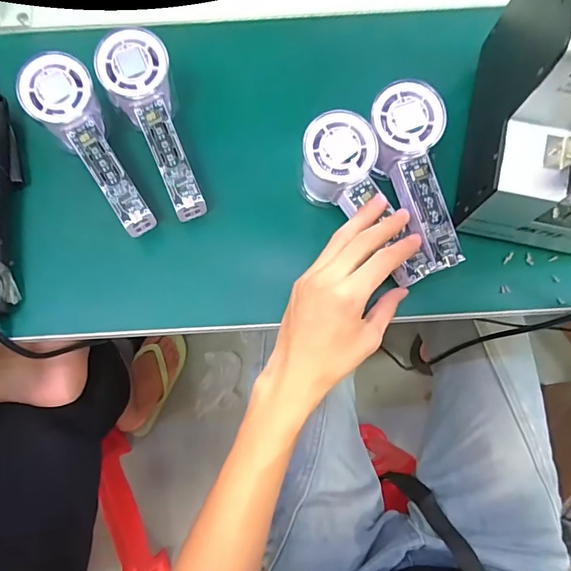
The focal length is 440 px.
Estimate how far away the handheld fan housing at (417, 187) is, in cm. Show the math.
Edges: (409, 79), (431, 271)
Real size ≈ 16.0 cm
Size in the image = sqrt((431 - 409)^2 + (271 - 79)^2) = 193 px
Distance = focal length * real size / size in the image = 440 * 16.0 / 193 = 36.5 cm
